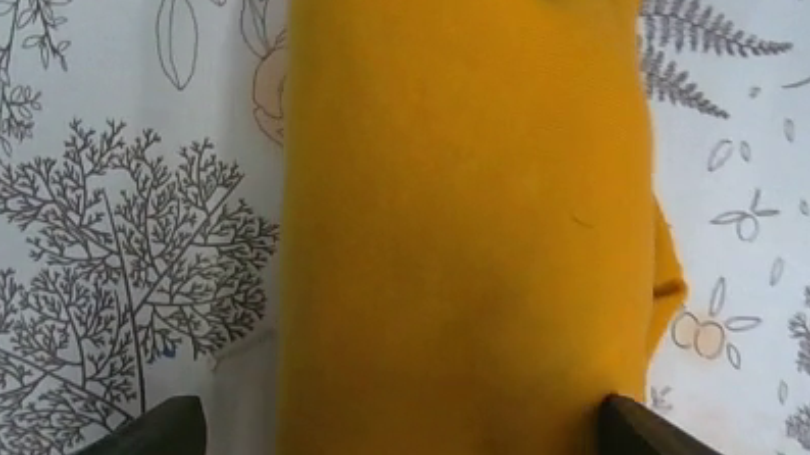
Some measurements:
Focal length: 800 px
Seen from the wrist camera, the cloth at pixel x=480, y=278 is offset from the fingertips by 1.3 centimeters to the right.
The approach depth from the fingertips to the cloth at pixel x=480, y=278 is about 0.6 centimeters.
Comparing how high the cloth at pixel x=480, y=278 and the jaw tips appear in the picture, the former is higher.
